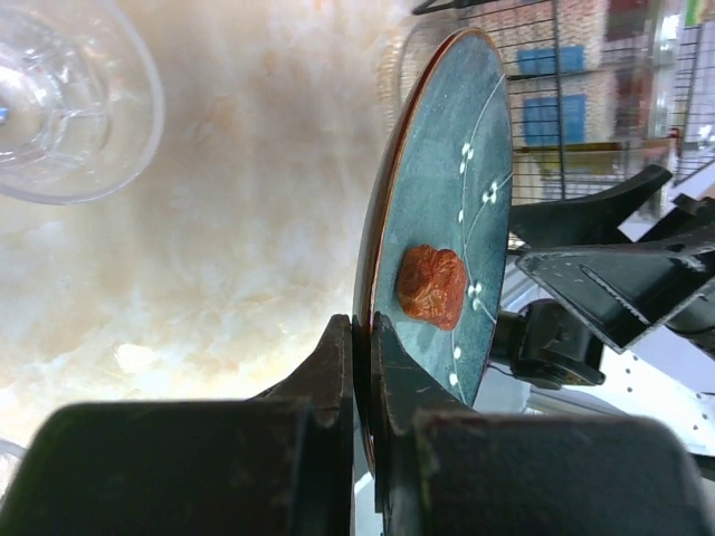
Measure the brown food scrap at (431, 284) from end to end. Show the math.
Actual size ≈ 3.0 cm
Opposite edges: (424, 319), (439, 251)
Size in the image = √((439 - 424)² + (319 - 251)²) = 70 px
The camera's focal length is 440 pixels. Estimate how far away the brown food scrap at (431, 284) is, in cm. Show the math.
Depth = focal length × actual size / size in the image = 440 × 3.0 / 70 = 18.9 cm
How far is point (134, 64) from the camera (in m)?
0.200
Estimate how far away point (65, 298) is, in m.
0.191
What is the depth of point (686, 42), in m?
0.390
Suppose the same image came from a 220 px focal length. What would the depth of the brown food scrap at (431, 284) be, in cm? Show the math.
Depth = focal length × actual size / size in the image = 220 × 3.0 / 70 = 9.4 cm
